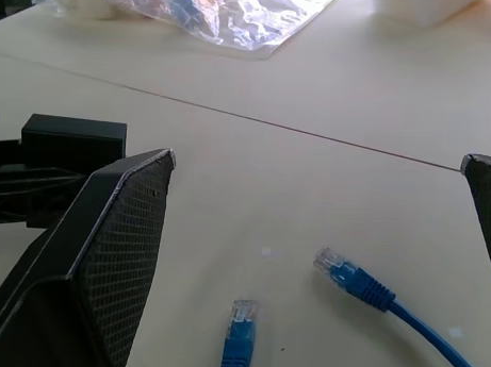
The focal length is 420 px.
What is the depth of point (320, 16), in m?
0.474
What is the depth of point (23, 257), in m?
0.060
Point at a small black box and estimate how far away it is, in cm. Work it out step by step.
Location: (81, 146)
Endpoints: (23, 139), (124, 150)
Size in the image = √((124 - 23)² + (150 - 139)²) = 102 px
Real size ≈ 4.6 cm
Distance = focal length × real size / size in the image = 420 × 4.6 / 102 = 18.9 cm
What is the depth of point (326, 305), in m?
0.189
